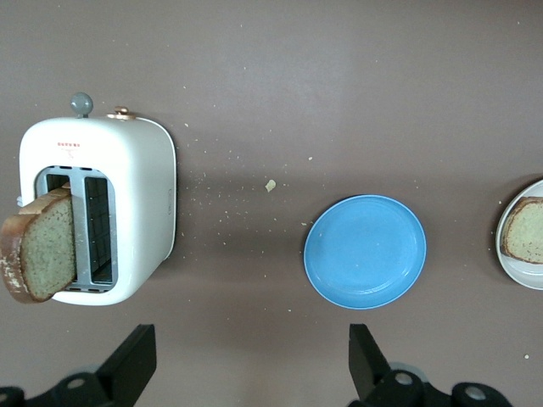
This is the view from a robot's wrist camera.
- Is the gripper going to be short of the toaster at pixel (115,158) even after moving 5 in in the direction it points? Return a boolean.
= true
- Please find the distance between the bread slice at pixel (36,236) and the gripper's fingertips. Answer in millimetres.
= 273
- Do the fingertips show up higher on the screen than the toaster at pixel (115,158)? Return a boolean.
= false
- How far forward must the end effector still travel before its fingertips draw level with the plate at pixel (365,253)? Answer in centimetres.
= 38.0
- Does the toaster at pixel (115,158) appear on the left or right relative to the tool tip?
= left
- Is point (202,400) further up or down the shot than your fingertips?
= down
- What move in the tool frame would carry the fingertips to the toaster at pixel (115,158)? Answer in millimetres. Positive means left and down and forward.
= 160, -97, 194
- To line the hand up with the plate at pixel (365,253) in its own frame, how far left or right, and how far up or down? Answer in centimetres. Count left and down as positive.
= -16.1, 4.9
